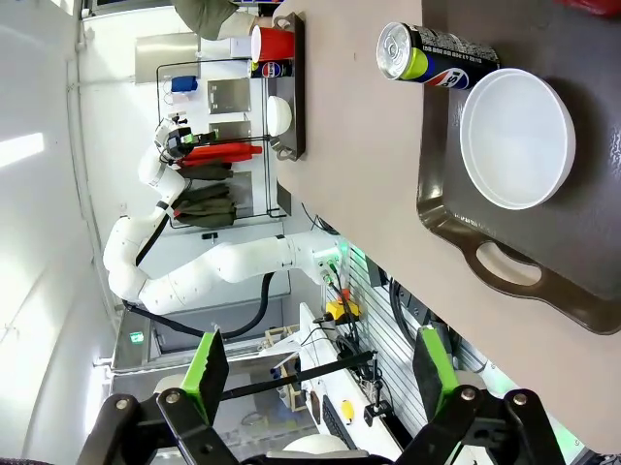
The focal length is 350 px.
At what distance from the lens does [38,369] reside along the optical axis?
5.871ft

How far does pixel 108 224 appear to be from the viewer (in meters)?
3.651

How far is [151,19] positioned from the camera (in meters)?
2.985

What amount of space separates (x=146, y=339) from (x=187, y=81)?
294.1 centimetres

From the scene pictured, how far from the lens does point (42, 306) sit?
2.080 meters

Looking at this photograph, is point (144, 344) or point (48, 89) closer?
point (48, 89)

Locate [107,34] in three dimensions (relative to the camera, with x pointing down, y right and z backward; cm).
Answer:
(-219.9, -222.1, -283.8)

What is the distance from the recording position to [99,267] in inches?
140.68

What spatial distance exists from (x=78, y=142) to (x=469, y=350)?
12.789 feet

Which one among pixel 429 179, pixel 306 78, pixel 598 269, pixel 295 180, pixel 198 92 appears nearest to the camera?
pixel 598 269

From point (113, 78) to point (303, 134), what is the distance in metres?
3.424

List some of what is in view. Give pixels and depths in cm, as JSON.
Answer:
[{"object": "Pepsi can", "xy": [437, 54], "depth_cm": 24.5}, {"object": "upright white bowl", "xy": [517, 138], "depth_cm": 27.6}]

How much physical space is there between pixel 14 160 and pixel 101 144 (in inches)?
62.36

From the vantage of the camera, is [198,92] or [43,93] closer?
[43,93]

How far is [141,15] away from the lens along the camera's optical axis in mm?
2910

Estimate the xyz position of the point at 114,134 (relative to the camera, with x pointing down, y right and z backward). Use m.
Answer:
(-1.166, -2.213, -3.322)

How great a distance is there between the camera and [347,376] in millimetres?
1070

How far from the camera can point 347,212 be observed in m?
0.693
